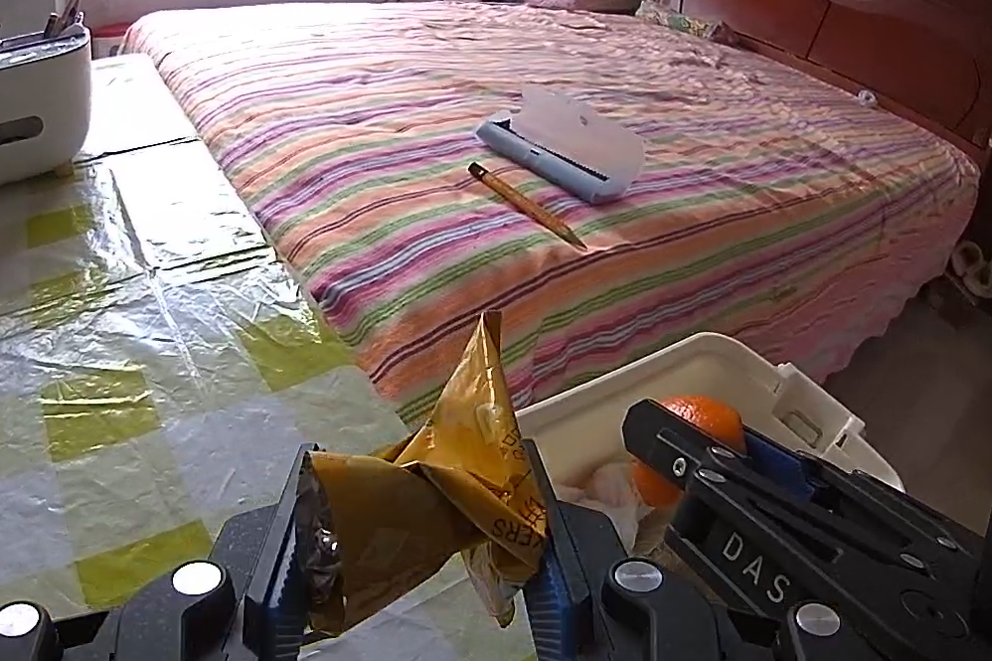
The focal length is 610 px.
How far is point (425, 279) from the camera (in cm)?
38.7
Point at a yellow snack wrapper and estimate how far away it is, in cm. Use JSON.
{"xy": [450, 490], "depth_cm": 9.7}
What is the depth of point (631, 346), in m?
0.461
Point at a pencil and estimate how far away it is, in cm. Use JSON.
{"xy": [522, 203], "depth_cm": 46.3}
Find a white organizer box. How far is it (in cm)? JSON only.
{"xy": [572, 427], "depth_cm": 29.7}
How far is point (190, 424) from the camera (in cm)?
26.5
